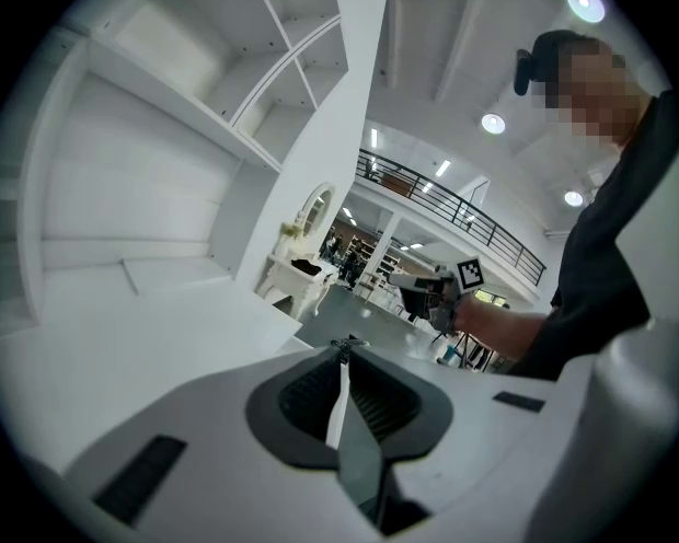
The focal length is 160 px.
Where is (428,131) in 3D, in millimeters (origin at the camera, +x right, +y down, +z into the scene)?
(2475, -3889, 3418)

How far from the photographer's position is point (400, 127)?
11.923 ft

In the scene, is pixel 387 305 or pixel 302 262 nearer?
pixel 302 262

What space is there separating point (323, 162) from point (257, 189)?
92.8 centimetres

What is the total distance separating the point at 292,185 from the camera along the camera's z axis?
109.3 cm

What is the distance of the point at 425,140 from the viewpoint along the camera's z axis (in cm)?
366.2

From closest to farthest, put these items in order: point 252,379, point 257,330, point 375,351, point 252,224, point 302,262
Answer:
point 252,379, point 375,351, point 257,330, point 252,224, point 302,262

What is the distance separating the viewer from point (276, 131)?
1.811ft

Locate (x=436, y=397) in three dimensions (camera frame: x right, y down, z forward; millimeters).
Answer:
(39, 51, 52)

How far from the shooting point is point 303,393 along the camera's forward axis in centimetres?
7.1

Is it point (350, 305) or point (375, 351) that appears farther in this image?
point (350, 305)

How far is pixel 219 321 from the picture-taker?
0.429 meters

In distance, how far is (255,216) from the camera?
622 millimetres

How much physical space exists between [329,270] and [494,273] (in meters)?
4.761

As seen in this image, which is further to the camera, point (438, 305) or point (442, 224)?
point (442, 224)

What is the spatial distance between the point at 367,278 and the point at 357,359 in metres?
4.108

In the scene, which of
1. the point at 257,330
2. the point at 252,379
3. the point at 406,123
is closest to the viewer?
the point at 252,379

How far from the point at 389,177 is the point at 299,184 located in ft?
12.562

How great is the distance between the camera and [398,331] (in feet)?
11.601

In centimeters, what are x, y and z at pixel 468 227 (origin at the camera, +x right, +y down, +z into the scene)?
(359.2, -122.8, 383.9)

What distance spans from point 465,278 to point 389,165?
16.163ft

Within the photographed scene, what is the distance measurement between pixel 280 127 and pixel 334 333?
231.0cm

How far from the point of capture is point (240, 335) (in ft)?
1.407
